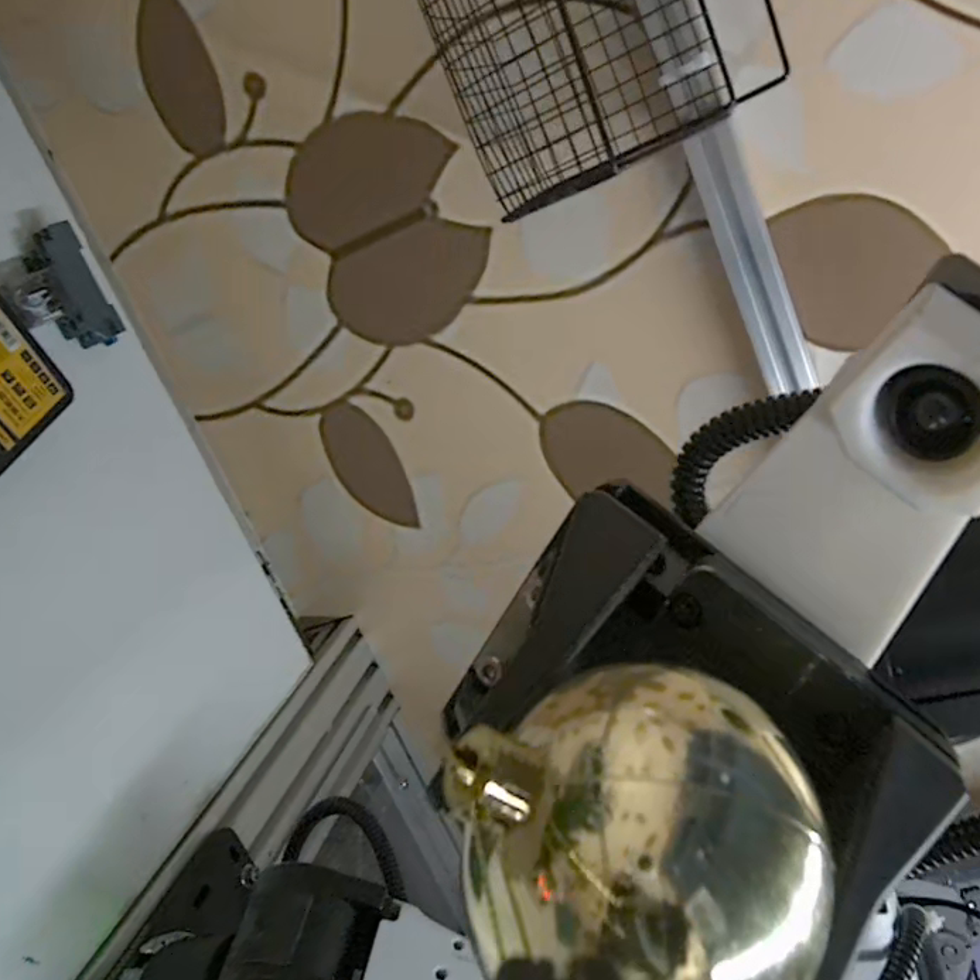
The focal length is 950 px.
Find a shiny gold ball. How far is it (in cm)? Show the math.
Location: (644, 859)
Endpoints: (468, 910), (827, 840)
Apparent span = √((827 - 468)² + (910 - 840)²) = 366 px
Physical span ≈ 5.4 cm
Depth = focal length · physical span / apparent span = 950 · 5.4 / 366 = 14.0 cm
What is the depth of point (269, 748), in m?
0.661
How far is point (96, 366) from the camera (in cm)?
61.1
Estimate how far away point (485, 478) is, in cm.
72.3
